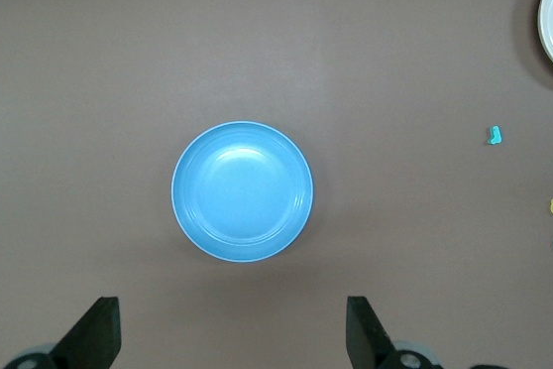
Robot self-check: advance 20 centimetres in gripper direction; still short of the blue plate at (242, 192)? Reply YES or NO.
YES
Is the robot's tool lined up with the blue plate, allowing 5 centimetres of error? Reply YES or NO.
YES
